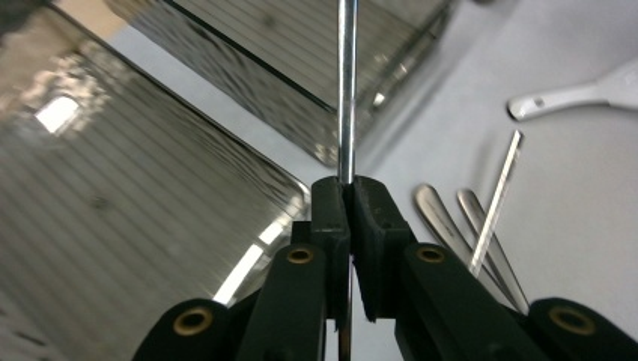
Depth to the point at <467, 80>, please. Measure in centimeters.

26.1cm.

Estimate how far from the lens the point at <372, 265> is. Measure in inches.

3.1in.

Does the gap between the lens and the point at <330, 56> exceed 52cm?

No.

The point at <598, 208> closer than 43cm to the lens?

Yes.

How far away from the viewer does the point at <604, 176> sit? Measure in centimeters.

23.3cm.

